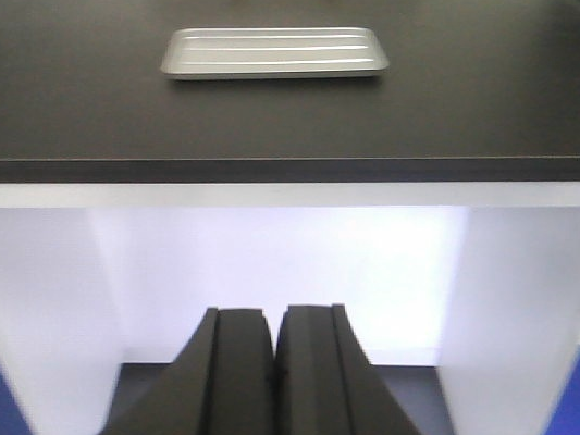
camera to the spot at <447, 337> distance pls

About 1008 mm

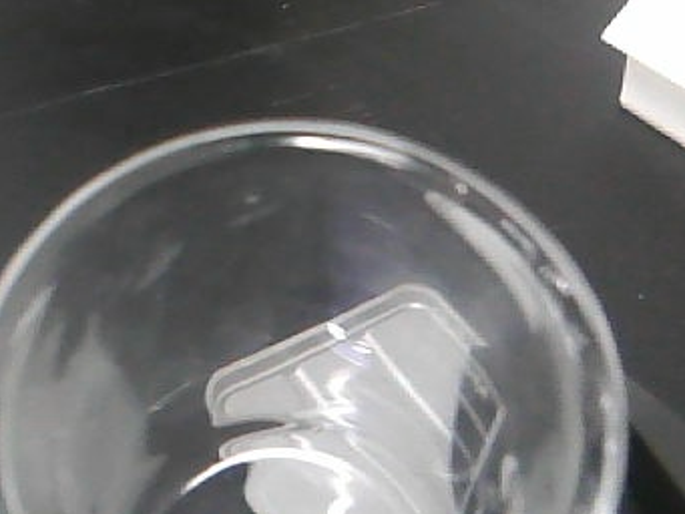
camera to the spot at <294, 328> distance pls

About 123 mm

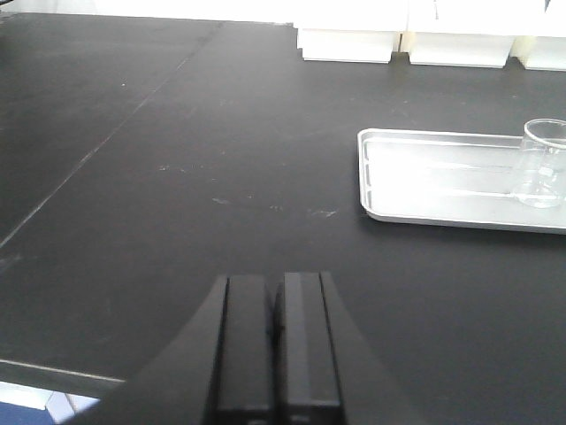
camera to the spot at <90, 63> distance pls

About 656 mm

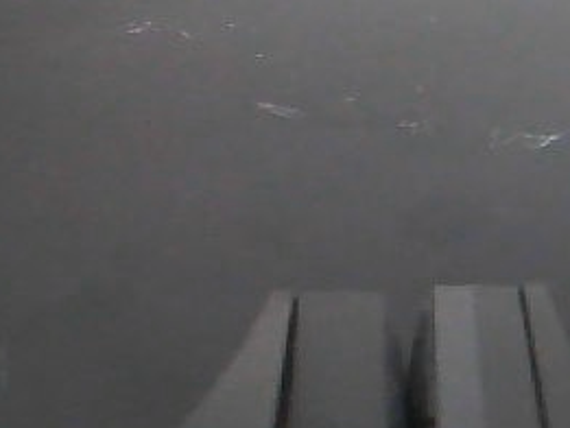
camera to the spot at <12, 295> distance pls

About 318 mm

